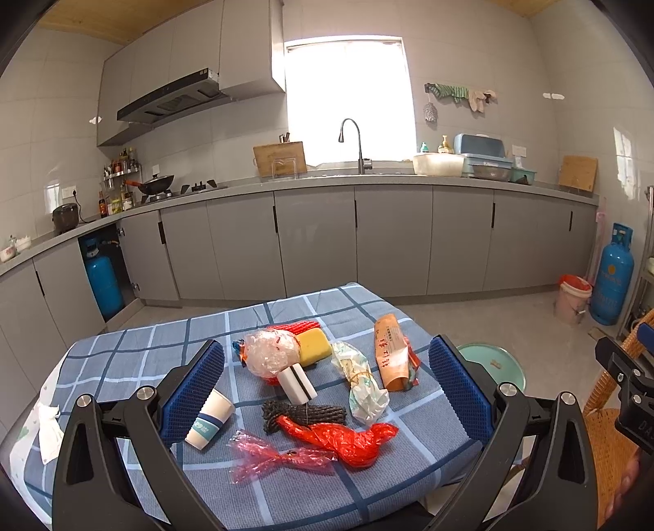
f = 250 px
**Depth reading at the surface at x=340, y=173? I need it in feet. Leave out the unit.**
5.5

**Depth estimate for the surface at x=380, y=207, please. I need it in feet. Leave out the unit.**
4.2

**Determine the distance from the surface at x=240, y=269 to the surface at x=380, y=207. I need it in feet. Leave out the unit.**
2.9

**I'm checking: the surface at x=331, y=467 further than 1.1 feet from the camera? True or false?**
False.

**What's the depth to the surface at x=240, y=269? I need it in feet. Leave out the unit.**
4.9

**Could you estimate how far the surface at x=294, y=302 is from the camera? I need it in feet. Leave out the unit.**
2.1

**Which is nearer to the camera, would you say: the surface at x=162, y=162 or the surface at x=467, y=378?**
surface at x=467, y=378

